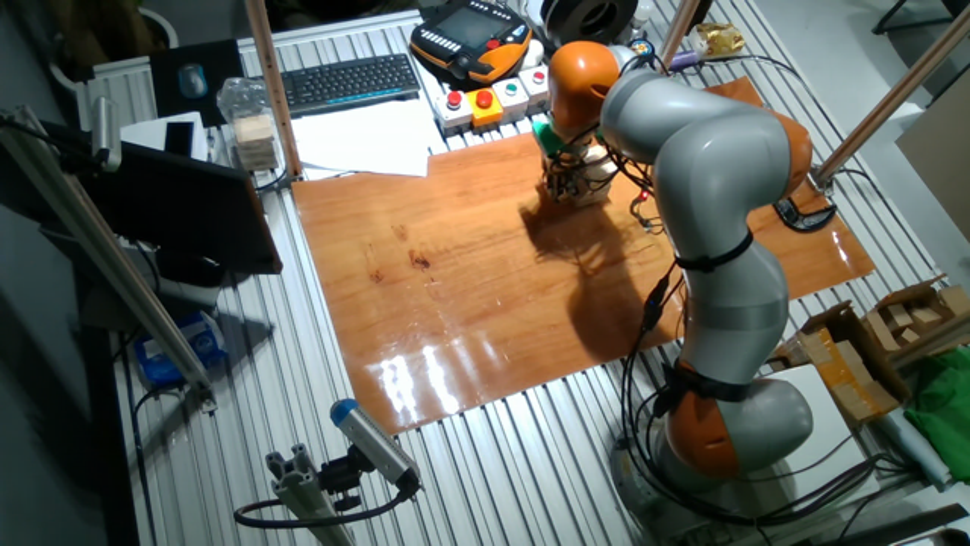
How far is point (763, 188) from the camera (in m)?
0.876
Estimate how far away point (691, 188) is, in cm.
86.2
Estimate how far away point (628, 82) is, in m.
1.057
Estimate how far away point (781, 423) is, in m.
0.970
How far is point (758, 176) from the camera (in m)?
0.863
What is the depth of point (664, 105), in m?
1.001
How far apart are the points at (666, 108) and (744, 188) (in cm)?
20.0
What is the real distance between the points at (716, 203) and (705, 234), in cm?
4.2
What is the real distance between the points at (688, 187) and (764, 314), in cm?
20.8
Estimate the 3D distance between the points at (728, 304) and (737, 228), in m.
0.105
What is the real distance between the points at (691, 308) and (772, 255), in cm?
12.9
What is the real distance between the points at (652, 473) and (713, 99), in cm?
62.3
